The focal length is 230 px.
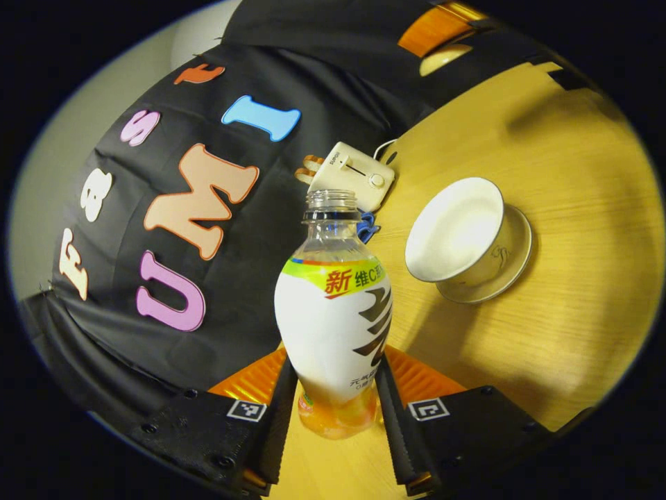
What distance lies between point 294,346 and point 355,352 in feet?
0.093

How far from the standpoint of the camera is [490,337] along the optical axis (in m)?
0.107

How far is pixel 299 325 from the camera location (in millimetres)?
87

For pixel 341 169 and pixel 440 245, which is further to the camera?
pixel 341 169

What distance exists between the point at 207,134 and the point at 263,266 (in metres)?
0.617

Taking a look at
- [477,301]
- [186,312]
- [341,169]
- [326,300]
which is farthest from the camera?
[186,312]

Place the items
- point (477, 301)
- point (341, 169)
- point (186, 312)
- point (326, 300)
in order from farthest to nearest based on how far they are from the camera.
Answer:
point (186, 312), point (341, 169), point (477, 301), point (326, 300)

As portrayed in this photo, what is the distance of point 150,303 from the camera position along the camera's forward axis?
0.582 m

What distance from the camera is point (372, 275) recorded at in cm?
9.2

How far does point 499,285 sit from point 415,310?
104 millimetres

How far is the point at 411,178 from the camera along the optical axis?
1.359ft

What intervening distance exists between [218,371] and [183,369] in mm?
152

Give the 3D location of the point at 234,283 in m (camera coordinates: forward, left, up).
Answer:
(0.673, 0.326, -0.125)

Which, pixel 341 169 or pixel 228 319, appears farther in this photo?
pixel 228 319

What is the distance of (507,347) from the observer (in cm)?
8.9

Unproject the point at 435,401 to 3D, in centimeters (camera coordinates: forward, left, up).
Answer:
(6.2, -4.1, -6.9)

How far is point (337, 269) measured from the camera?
0.287 ft

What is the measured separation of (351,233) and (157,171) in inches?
34.72

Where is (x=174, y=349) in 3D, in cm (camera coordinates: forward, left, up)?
(59.2, 59.6, -41.8)

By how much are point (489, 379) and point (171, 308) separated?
2.813 ft

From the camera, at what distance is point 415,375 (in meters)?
0.091

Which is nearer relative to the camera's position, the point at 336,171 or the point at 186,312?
the point at 336,171

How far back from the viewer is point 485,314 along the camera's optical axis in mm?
121
